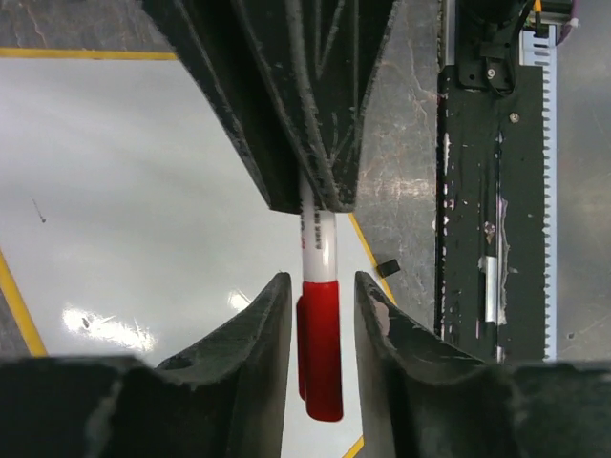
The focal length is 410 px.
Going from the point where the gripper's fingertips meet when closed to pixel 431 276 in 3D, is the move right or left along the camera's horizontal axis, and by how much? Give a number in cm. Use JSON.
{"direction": "right", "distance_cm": 12.8}

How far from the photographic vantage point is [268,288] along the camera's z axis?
0.129 m

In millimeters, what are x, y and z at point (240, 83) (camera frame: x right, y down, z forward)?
(-14, -31, 89)

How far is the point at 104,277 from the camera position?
24.3cm

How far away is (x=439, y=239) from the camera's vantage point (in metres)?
0.439

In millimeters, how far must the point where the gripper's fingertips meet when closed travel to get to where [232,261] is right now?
148

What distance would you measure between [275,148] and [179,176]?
200mm

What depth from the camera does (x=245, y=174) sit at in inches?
12.47

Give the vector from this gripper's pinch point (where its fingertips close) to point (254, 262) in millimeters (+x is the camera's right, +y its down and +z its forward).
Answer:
(-42, 5, 147)

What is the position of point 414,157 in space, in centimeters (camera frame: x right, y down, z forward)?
(11.8, -7.7, 44.1)

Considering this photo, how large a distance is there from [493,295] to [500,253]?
1.81 inches

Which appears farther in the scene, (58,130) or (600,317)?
(600,317)

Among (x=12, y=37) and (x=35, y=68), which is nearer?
(x=35, y=68)

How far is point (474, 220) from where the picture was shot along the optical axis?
43.8 cm

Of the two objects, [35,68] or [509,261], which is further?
[509,261]

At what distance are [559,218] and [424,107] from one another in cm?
19.3

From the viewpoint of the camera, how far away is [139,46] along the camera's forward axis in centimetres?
44.1

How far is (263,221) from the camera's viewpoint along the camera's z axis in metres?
0.312

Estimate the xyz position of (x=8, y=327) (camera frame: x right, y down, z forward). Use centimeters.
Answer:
(-29.0, 9.7, 41.6)

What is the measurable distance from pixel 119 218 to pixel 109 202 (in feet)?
0.039

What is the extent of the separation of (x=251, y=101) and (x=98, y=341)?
198mm

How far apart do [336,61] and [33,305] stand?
216mm

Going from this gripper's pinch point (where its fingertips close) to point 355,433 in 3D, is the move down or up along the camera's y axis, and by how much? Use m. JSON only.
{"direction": "down", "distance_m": 0.138}

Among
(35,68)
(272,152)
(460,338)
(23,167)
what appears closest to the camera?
(272,152)

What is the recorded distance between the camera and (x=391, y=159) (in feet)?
1.442

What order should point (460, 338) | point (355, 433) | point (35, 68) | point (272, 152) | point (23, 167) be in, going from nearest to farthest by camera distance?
point (272, 152) < point (23, 167) < point (35, 68) < point (355, 433) < point (460, 338)

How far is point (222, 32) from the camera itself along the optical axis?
0.273 feet
